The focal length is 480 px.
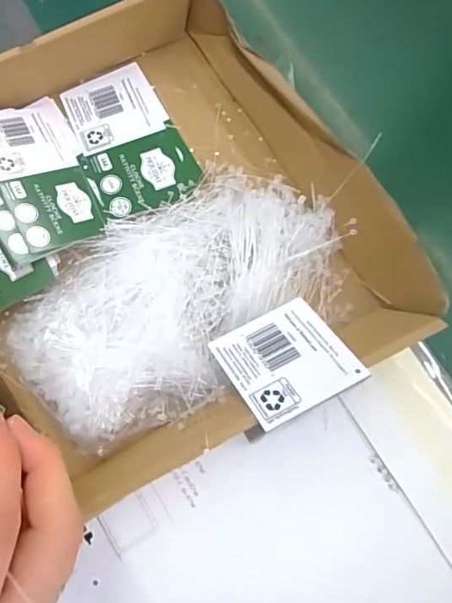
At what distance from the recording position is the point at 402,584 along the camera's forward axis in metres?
0.355

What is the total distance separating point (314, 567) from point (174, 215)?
24.9 cm

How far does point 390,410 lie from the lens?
37.3 cm

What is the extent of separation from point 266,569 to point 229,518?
1.48 inches

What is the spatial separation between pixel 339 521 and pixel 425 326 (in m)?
0.141

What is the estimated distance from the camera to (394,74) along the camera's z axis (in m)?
0.753

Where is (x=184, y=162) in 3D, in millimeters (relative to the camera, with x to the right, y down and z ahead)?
(-40, -112, 374)

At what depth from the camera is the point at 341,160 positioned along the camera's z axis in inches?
14.30

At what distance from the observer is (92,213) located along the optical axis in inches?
13.47

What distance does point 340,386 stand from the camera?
11.94 inches

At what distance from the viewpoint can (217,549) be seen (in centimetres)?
33.2

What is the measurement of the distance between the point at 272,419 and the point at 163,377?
7.1 cm

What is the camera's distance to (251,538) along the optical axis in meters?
0.339

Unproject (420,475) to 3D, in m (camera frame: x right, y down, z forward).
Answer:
(0.117, 0.112, 0.370)

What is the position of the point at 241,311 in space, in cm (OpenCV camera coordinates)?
(0.2, 0.4, 33.0)

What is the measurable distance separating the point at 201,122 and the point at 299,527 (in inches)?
12.05

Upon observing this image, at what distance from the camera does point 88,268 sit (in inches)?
12.41

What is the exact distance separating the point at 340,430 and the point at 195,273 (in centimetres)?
14.9
